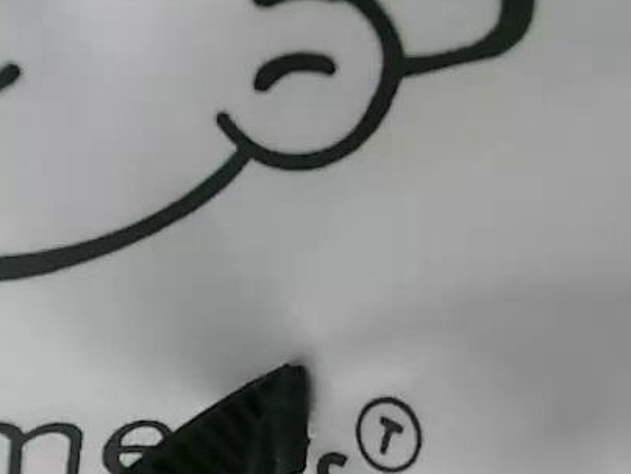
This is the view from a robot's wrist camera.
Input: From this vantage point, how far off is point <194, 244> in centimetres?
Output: About 15.7 centimeters.
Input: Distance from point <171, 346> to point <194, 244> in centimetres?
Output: About 2.6 centimeters.
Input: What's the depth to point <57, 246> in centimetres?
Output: About 16.2 centimeters.
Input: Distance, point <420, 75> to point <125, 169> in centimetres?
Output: About 6.6 centimeters.
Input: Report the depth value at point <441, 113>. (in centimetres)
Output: About 13.6 centimeters.
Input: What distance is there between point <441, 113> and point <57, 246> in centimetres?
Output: About 9.0 centimeters.
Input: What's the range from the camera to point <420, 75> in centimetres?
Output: About 13.6 centimeters.
